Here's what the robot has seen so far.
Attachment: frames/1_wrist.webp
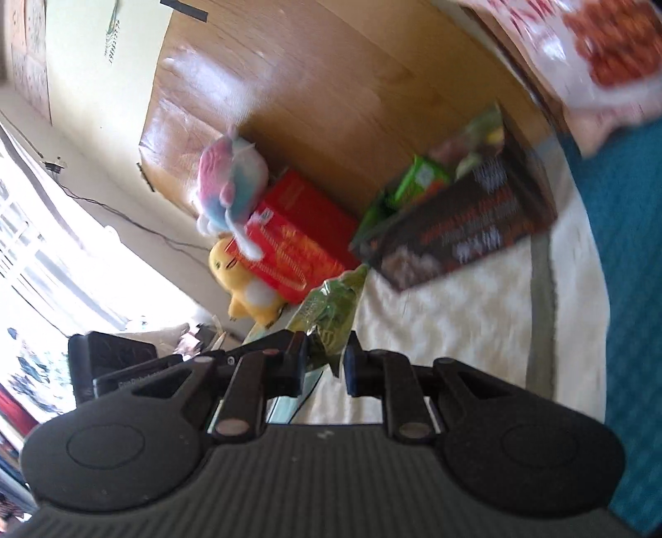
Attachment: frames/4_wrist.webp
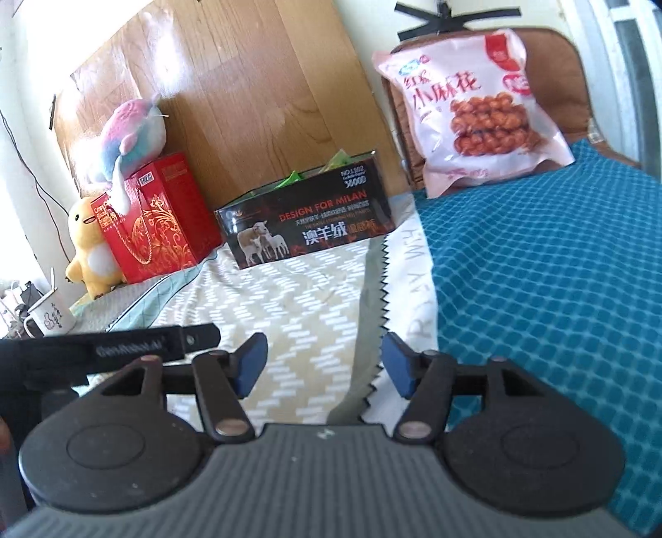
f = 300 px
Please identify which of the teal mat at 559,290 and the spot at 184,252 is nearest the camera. teal mat at 559,290
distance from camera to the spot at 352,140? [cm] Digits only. 47.1
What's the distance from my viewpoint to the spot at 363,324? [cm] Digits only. 20.4
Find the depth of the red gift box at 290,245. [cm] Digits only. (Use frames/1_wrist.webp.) 51.6
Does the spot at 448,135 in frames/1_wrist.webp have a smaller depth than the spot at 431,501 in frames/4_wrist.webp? nope
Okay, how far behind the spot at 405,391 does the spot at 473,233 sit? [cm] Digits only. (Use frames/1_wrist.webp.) 17.4
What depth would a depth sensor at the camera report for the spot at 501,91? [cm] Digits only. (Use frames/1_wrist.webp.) 29.1
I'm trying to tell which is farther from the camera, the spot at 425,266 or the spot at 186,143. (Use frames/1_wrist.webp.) spot at 186,143
